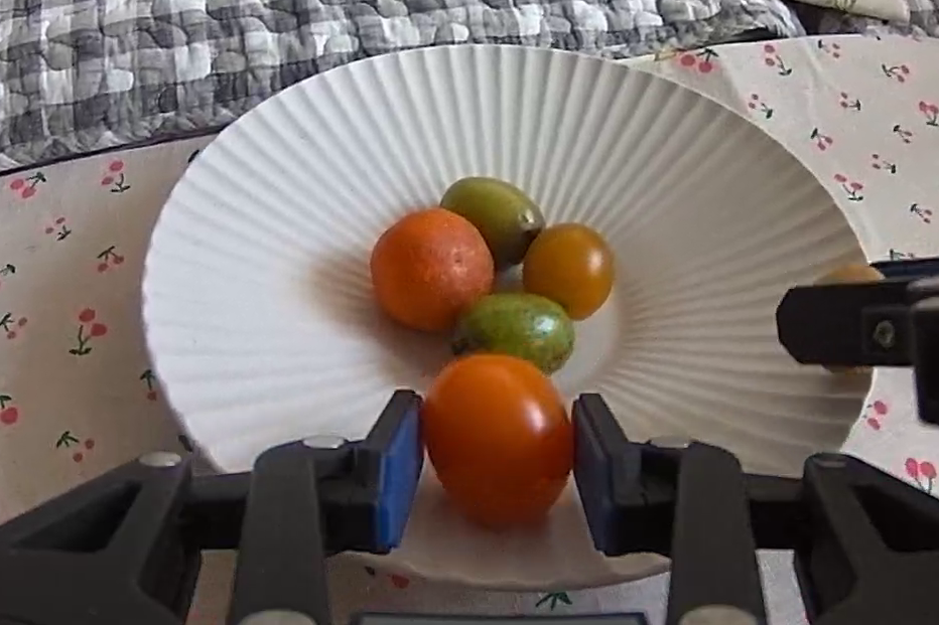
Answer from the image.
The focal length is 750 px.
1. To set a cup down as far from the white ribbed bowl at (268, 335) as possible, which side of the image should it go on, left or right? Format: JSON
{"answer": "right"}
2. Nudging the white ribbed bowl at (268, 335) so it sits nearer the image's vertical centre line means moving it which way, left or right? Format: JSON
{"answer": "right"}
